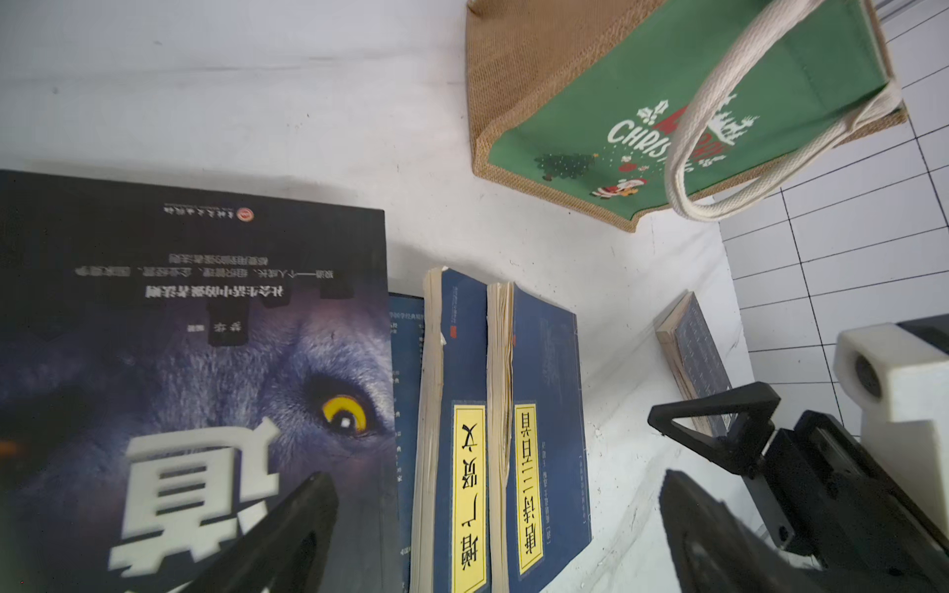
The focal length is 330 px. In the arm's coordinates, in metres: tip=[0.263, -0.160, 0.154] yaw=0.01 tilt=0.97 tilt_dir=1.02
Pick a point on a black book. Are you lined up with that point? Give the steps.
Black book: at (195, 360)
Spot straight below the gripper: (382, 456)
Error right in the picture ≈ -0.077 m
Error up in the picture ≈ 0.038 m
Picture right, in the arm's axes = (cos(yaw), sin(yaw)) = (cos(0.01), sin(0.01)) = (1.000, 0.010)
Picture up, in the arm's axes = (-sin(yaw), cos(yaw)) = (-0.010, 1.000)
Move = error right × picture right + error up × picture up = -0.077 × (1.000, 0.010) + 0.038 × (-0.010, 1.000) = (-0.077, 0.037) m
Target = tip + move = (0.263, -0.160) + (-0.077, 0.037) = (0.186, -0.123) m
Length of the move = √((-0.077)² + 0.037²) = 0.085 m
Lined up (within 0.02 m)? 0.085 ≥ 0.02, so no
